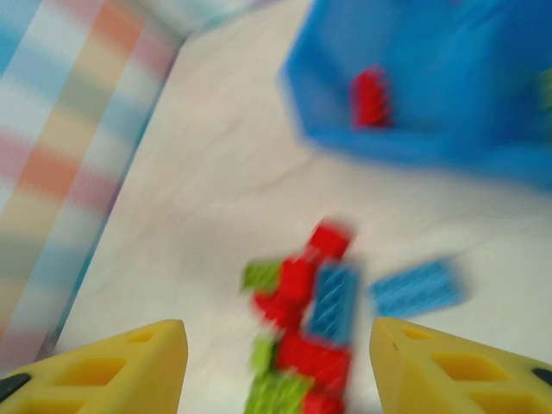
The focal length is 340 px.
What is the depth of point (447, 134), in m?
0.22
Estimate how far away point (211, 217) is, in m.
0.48
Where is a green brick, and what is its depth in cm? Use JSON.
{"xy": [277, 392], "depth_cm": 30.2}
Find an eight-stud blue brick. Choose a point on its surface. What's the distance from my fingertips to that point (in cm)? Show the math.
Where the fingertips would meet: pixel (277, 336), depth ≈ 9.3 cm
Eight-stud blue brick: pixel (330, 323), depth ≈ 29.0 cm
Forward = object depth - fingertip depth = 29.0 - 9.3 = 19.7 cm
Right of the fingertips ≈ 4.9 cm
Down from the fingertips ≈ 6.4 cm
Straight-line distance = √(forward² + right² + down²) = √(19.7² + 4.9² + 6.4²) = 21.3 cm
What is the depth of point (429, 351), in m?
0.07
